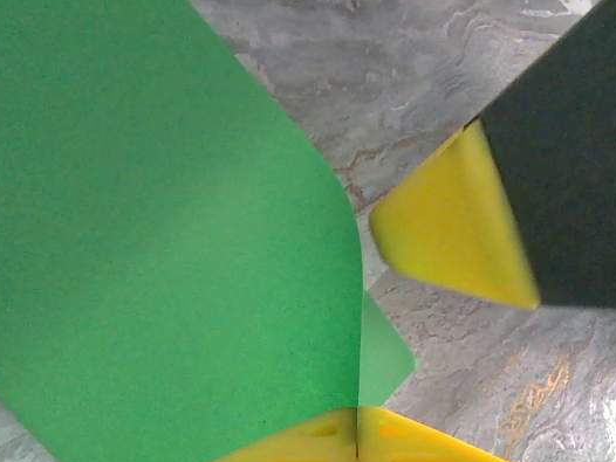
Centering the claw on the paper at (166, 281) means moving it 0.053 m left and 0.010 m up.
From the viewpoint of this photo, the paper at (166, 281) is 0.130 m away.
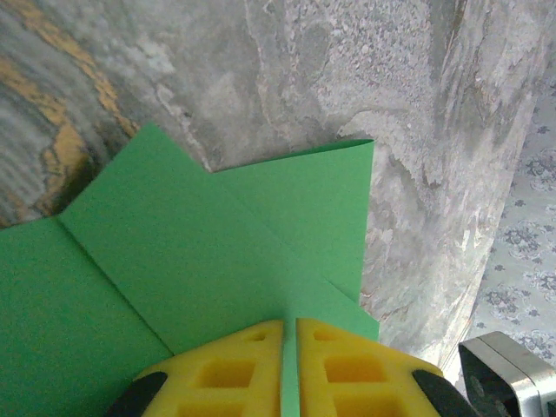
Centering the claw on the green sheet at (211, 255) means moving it 0.015 m left and 0.035 m up.
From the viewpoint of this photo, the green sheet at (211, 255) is 0.067 m away.
